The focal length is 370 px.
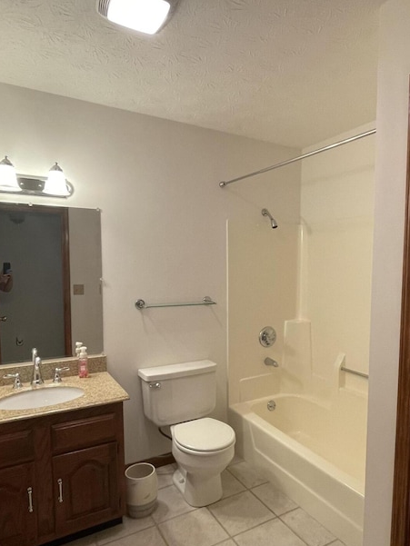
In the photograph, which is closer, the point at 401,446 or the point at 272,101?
the point at 401,446

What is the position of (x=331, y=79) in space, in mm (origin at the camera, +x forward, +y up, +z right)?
(1941, 988, 656)

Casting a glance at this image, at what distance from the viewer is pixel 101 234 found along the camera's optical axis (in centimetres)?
245

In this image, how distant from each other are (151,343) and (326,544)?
157 cm

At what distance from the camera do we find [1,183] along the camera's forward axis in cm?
211

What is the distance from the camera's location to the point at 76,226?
2.38 m

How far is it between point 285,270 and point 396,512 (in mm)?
2014

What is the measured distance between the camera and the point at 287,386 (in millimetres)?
3056

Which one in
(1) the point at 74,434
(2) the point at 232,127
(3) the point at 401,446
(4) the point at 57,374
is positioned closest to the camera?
(3) the point at 401,446

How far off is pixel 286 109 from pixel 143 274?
140 cm

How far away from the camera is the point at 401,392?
4.28 feet

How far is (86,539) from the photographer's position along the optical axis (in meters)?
1.95

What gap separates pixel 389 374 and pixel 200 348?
158 centimetres

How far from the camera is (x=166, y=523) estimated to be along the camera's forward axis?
80.7 inches

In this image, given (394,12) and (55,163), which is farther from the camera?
(55,163)

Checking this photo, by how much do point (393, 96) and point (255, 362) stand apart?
6.98 feet

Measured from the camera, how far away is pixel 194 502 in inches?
85.8

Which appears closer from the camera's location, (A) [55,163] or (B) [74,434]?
(B) [74,434]

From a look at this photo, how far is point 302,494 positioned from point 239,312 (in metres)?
1.32

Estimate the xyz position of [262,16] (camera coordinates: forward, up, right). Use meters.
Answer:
(1.51, 0.99, 0.23)

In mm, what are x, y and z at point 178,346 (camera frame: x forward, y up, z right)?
(2676, -537, -181)

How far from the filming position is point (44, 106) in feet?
7.51

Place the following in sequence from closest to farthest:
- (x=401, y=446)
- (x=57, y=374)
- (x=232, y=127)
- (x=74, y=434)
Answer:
1. (x=401, y=446)
2. (x=74, y=434)
3. (x=57, y=374)
4. (x=232, y=127)
